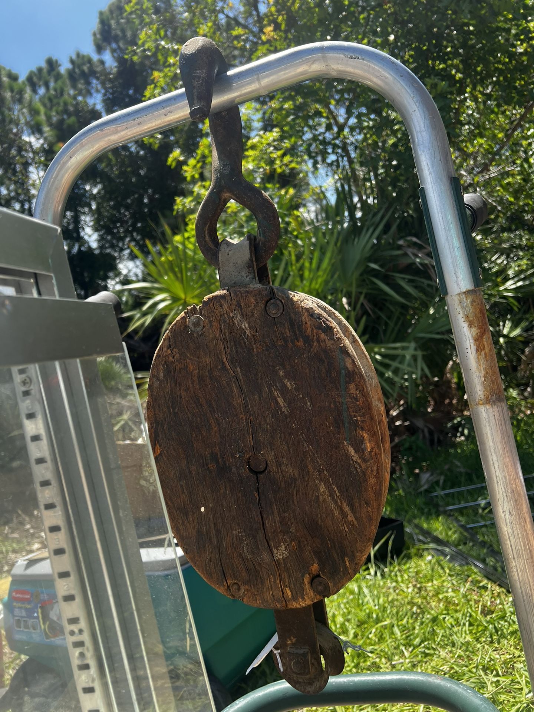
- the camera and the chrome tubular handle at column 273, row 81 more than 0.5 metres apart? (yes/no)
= yes
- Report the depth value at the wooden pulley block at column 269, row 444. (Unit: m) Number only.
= 0.781
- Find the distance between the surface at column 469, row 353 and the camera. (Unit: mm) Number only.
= 812
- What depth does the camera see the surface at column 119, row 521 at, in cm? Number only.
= 83.4
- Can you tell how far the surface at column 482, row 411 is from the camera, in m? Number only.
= 0.806
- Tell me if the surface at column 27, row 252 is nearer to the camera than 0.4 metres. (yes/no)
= no
